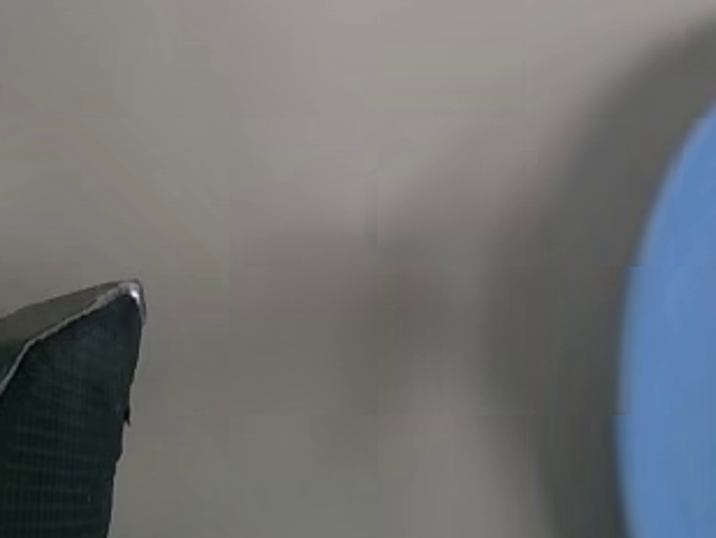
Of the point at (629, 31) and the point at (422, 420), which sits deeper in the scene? the point at (629, 31)
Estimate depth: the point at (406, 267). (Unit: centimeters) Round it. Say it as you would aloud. sixteen centimetres
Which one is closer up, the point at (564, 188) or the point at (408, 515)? the point at (408, 515)
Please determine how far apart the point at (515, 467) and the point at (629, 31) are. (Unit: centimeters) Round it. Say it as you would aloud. nine centimetres
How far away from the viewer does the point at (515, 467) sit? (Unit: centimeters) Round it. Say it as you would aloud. fourteen centimetres
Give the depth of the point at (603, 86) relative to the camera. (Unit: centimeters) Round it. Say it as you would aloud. seventeen centimetres
